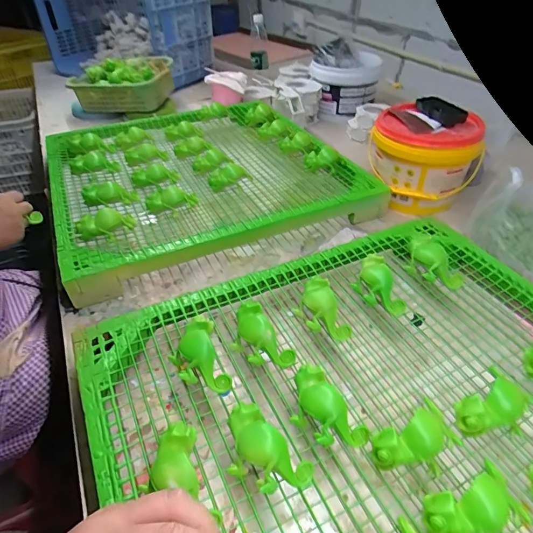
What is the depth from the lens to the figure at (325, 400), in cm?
41.7
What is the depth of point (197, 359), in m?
0.440
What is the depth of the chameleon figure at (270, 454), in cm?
37.9
